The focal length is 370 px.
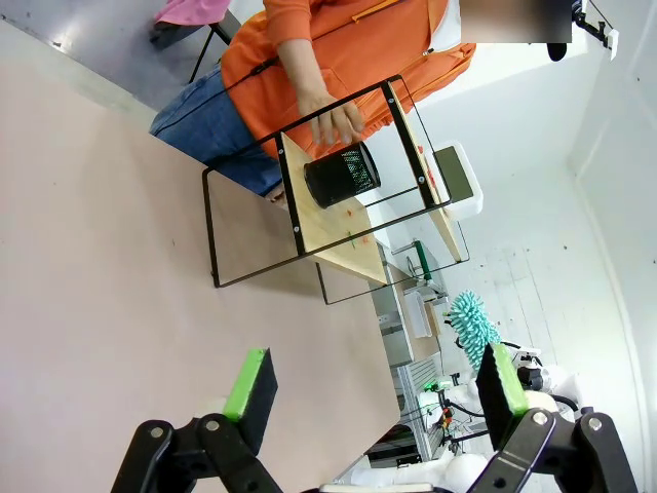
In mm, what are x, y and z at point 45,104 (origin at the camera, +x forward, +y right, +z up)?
(340, -375, 208)

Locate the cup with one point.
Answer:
(341, 175)

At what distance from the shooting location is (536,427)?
83 mm

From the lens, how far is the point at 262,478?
0.078 metres

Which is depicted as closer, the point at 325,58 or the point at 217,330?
the point at 217,330

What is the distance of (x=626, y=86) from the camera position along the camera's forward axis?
2.377 meters

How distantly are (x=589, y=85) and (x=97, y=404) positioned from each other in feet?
13.949

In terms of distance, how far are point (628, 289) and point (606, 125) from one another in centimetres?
173.0

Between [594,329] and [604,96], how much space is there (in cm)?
245.3

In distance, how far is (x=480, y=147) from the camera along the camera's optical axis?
11.492 feet

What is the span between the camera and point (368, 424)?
37.16 inches

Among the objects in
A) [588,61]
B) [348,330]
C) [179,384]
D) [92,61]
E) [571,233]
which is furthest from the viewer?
[571,233]

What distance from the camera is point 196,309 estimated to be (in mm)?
519

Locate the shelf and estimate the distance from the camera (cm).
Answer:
(309, 220), 55.7 cm

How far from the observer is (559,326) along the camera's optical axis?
3.466m

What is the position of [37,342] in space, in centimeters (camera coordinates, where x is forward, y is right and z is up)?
(27.0, -28.8, -7.4)

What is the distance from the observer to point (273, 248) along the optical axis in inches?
31.82

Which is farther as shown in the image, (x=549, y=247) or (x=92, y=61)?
(x=549, y=247)

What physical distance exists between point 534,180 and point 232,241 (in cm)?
427.6
